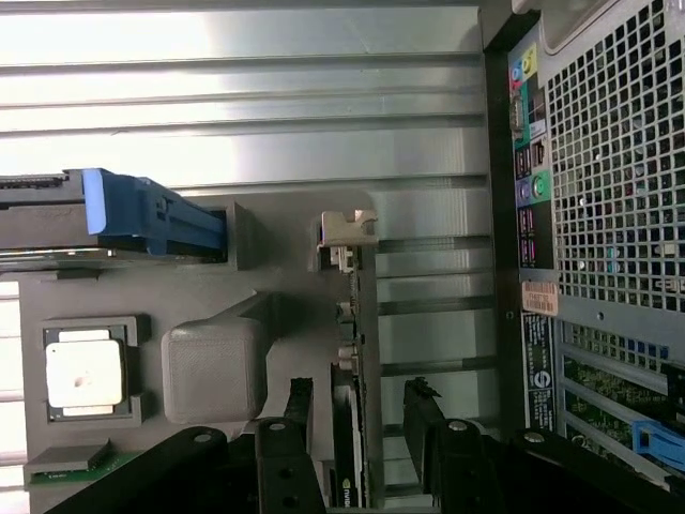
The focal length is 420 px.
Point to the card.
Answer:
(345, 426)

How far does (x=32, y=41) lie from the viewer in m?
0.263

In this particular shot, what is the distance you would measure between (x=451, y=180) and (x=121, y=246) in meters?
0.210

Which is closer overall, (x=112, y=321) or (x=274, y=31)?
(x=112, y=321)

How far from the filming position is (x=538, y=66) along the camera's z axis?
222mm

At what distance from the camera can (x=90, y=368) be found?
24.0 cm

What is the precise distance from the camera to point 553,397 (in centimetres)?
25.9

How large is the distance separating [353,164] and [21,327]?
0.745 feet

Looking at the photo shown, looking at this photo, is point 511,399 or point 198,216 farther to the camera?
point 511,399

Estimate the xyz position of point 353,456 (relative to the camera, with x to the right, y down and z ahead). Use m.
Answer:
(0.005, 0.088, 0.189)

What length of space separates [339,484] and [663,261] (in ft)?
0.523

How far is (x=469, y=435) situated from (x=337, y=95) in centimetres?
22.7

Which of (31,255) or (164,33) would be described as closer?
(31,255)

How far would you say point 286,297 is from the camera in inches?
10.37

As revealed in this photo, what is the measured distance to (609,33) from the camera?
16.9 centimetres

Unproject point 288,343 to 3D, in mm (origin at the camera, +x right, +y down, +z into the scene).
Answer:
(-33, 51, 264)

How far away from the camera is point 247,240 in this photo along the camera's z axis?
0.250 meters

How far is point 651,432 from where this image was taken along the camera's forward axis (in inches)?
5.91
